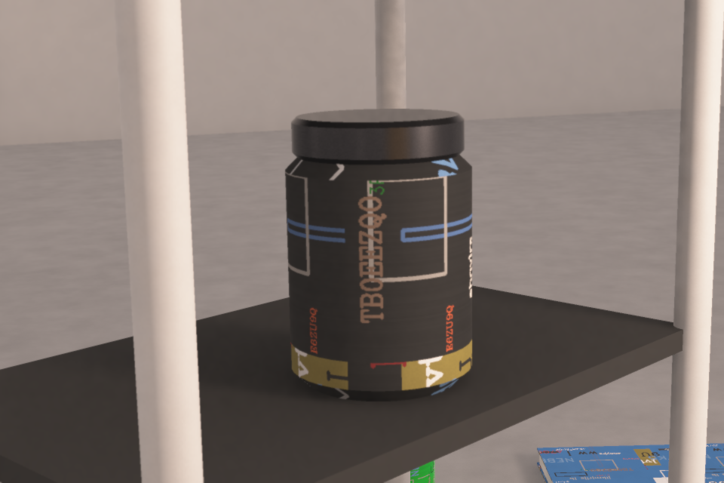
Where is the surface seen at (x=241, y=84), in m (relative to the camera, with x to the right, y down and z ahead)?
(-0.357, -0.464, 3.379)

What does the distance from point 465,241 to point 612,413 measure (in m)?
0.555

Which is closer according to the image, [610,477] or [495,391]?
[495,391]

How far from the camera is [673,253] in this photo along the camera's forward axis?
1.553 meters

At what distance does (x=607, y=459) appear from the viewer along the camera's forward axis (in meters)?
0.804

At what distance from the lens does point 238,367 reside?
46.3 cm

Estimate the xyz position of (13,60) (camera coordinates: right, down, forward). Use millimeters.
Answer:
(-959, -497, 3131)

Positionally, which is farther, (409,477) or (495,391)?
(409,477)

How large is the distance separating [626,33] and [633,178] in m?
1.695

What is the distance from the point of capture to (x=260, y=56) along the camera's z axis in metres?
3.386

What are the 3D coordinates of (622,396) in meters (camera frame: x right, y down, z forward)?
(0.223, 0.133, 0.974)

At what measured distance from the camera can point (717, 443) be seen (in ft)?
2.724

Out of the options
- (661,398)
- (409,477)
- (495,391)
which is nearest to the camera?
(495,391)

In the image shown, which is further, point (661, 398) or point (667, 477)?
point (661, 398)

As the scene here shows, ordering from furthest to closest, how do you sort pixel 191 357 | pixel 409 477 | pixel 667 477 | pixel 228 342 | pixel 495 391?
pixel 667 477 → pixel 409 477 → pixel 228 342 → pixel 495 391 → pixel 191 357

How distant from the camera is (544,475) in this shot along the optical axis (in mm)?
806

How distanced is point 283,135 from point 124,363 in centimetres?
284.4

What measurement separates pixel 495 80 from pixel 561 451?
2958 millimetres

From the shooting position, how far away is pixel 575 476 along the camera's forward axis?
775 mm

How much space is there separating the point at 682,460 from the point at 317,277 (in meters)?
0.212

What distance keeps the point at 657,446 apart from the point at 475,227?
3.172ft

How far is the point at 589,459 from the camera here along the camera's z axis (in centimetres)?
80.4

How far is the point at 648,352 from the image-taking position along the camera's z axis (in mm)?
486
